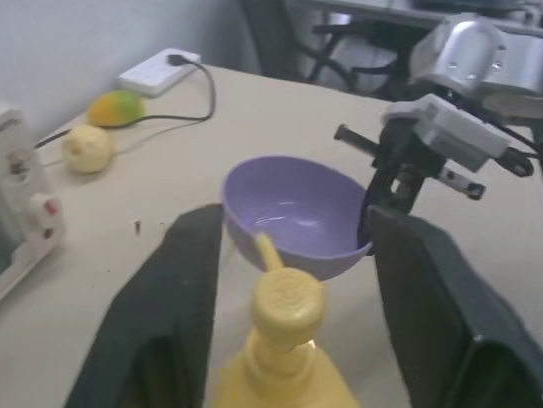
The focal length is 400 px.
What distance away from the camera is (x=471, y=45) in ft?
0.93

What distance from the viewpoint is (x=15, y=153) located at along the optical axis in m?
0.37

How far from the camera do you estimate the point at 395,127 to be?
0.969 ft

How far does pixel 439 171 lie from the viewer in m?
0.30

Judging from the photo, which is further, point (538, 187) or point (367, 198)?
point (538, 187)

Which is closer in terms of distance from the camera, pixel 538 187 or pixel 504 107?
pixel 504 107

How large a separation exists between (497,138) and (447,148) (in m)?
0.03

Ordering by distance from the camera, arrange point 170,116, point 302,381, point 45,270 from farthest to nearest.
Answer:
point 170,116, point 45,270, point 302,381

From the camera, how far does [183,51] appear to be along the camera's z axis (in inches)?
33.02

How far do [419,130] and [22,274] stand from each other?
41.4cm

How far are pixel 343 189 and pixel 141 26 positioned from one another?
2.171 ft

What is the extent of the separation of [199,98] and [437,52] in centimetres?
53.5

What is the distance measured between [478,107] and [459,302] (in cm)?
27.2

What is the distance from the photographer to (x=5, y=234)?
0.39 meters

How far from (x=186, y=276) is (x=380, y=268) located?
4.9 centimetres

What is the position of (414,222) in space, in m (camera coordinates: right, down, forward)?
(0.030, 0.004, 0.083)

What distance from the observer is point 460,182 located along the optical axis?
32.2 centimetres

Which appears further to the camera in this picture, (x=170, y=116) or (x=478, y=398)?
(x=170, y=116)

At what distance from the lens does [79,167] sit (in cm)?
55.0

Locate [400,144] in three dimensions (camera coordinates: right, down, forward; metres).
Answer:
(0.094, -0.044, 0.288)

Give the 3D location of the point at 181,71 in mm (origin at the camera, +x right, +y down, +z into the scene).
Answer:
(-183, -267, 780)

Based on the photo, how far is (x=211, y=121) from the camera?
26.99 inches

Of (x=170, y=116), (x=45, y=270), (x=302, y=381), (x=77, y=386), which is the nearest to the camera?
(x=77, y=386)
